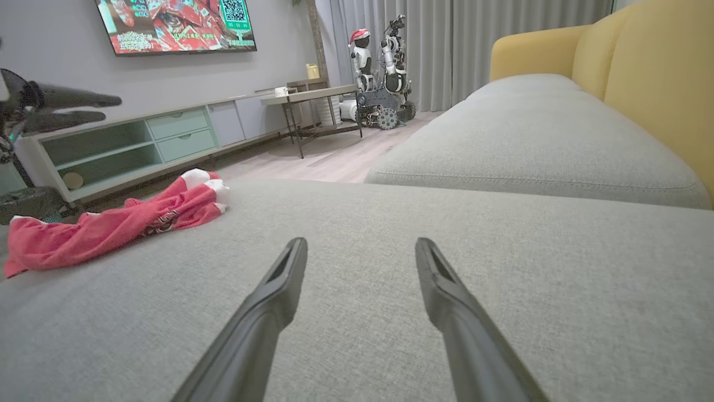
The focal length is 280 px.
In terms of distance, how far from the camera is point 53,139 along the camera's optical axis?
4.737 ft

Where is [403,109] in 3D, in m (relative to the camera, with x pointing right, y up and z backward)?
(0.476, 1.207, -2.909)

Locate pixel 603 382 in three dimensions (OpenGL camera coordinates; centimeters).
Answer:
(10.3, -6.7, -11.1)

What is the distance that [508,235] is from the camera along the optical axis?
0.21m

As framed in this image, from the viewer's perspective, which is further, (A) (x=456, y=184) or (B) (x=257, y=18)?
(B) (x=257, y=18)

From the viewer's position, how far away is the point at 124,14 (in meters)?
1.69

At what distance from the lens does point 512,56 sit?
87.25 inches

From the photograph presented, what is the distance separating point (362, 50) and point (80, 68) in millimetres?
2690

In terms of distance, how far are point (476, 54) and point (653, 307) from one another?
3640 millimetres

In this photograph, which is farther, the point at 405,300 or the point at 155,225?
the point at 155,225

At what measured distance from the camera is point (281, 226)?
29.1cm

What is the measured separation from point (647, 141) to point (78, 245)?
0.88m

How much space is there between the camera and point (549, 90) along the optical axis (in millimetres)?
1143

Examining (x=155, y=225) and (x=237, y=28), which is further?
(x=237, y=28)

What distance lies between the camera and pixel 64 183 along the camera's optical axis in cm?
147.5

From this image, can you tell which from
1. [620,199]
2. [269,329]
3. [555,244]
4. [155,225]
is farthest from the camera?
[620,199]

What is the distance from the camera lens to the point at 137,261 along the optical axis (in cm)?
27.5

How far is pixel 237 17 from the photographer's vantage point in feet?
7.79

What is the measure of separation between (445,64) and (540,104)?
2838mm

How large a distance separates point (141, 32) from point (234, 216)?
2.35 metres

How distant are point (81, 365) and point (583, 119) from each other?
891 millimetres

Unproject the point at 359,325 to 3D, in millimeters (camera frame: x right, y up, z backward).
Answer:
(1, -59, -158)

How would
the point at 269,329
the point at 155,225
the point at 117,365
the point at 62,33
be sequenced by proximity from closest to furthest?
the point at 269,329 < the point at 117,365 < the point at 155,225 < the point at 62,33
